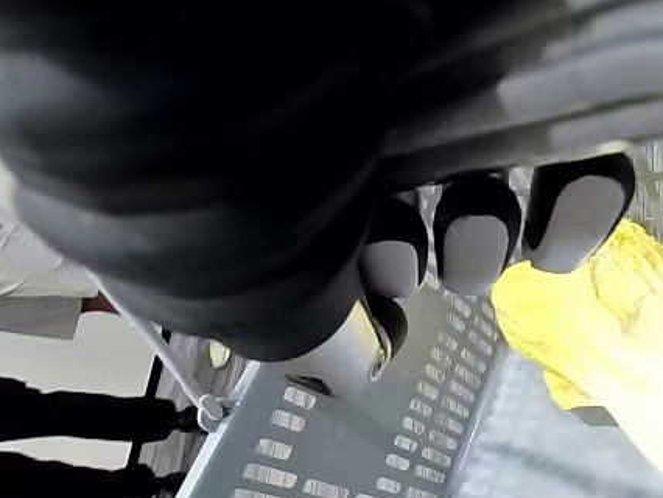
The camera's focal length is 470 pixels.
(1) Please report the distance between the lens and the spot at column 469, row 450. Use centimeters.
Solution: 32.8 cm.
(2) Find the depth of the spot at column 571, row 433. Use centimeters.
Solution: 28.9 cm.
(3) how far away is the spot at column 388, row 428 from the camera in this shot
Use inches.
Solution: 11.1 in.
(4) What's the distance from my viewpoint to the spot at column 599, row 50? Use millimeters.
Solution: 55 mm.
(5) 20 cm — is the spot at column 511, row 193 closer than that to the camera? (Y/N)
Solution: Y.
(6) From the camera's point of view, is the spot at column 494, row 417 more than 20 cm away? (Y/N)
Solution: Y.
